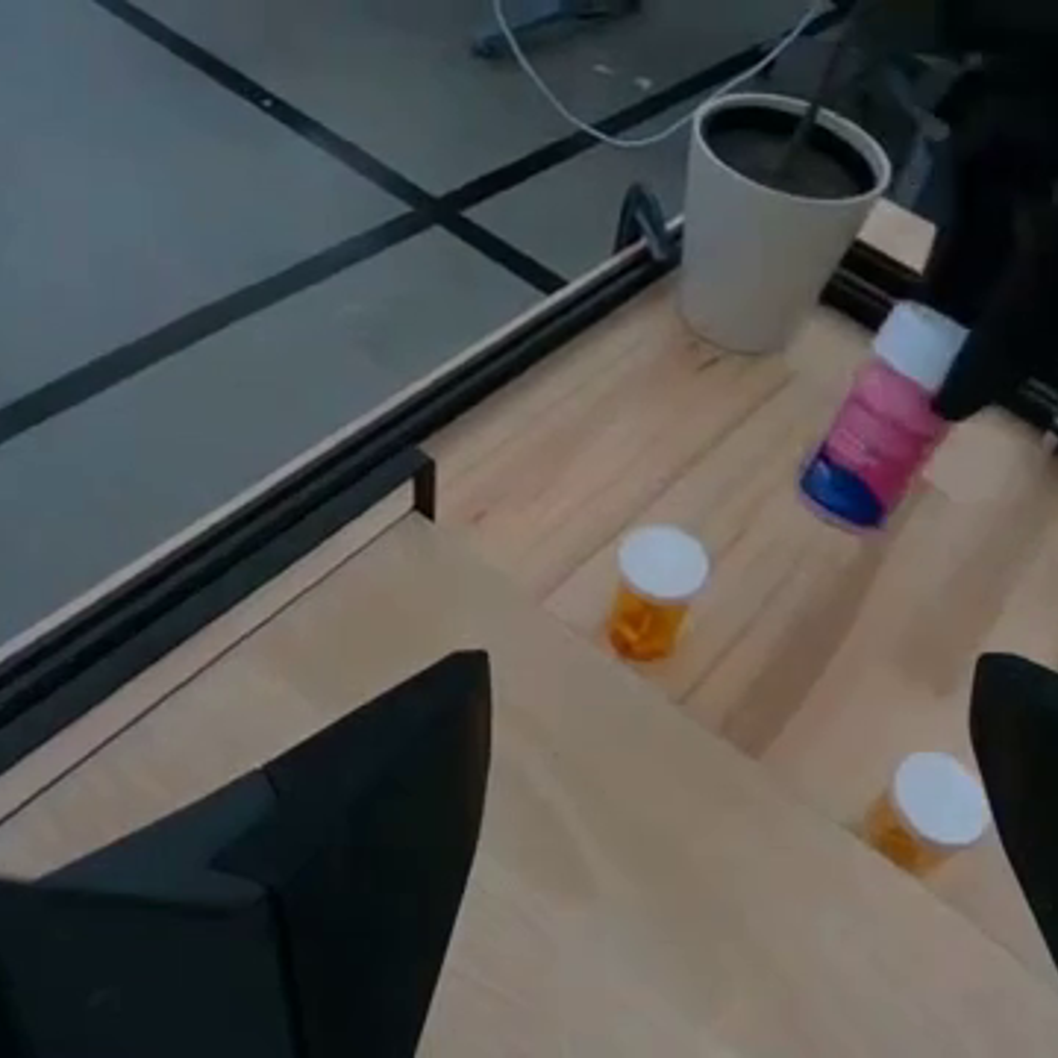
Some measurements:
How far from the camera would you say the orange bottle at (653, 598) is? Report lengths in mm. Roughly 470 millimeters from the viewpoint.
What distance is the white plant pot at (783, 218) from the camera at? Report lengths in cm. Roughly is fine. About 60 centimeters.
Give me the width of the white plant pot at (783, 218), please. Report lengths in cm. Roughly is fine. I'd estimate 12 centimeters.
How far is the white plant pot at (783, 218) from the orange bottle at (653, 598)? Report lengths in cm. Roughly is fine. approx 28 centimeters
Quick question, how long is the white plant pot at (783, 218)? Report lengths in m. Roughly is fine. Somewhere around 0.17 meters.
